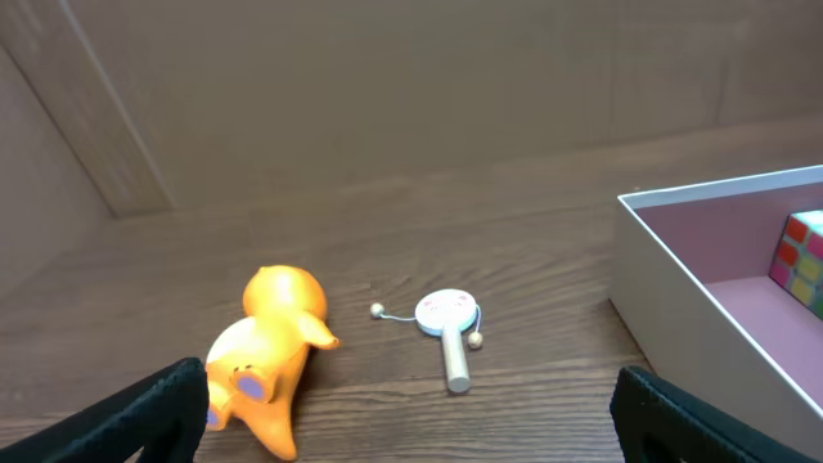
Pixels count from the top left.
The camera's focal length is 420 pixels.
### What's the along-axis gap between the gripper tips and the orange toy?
120mm

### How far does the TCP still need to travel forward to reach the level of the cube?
181mm

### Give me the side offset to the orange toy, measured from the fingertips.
91mm to the left

